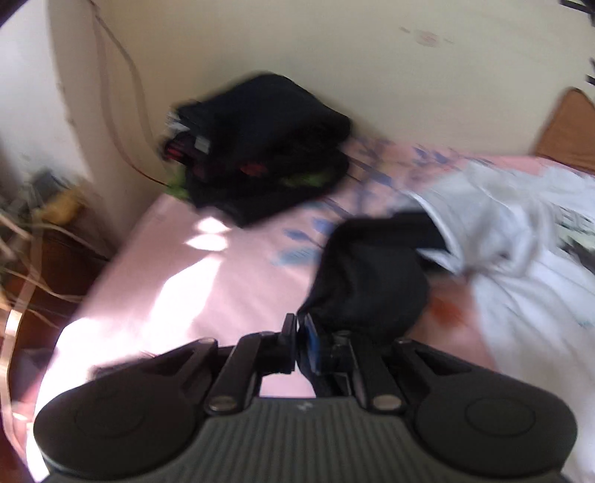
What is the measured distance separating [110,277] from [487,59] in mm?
670

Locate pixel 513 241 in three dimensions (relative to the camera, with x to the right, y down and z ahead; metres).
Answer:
(0.198, -0.013, 0.208)

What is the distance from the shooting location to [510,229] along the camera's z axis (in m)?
0.212

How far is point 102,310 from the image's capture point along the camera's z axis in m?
0.235

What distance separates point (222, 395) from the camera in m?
0.061

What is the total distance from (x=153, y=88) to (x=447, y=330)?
0.574 metres

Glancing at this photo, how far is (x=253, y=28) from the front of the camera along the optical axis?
32.7 cm

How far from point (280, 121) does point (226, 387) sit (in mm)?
295

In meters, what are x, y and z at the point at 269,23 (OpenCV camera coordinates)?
(-0.055, -0.366, 0.321)

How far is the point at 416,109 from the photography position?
0.411 m

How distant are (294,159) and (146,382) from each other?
28.8 cm

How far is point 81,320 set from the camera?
22.6 cm

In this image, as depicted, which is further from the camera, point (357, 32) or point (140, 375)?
point (357, 32)

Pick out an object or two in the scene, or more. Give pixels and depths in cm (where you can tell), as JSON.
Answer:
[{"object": "pink sheet", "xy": [186, 278], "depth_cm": 26.2}, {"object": "small black garment", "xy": [368, 282]}]

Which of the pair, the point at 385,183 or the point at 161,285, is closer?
the point at 161,285

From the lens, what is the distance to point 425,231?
0.207 metres

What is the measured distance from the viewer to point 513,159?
0.425 m
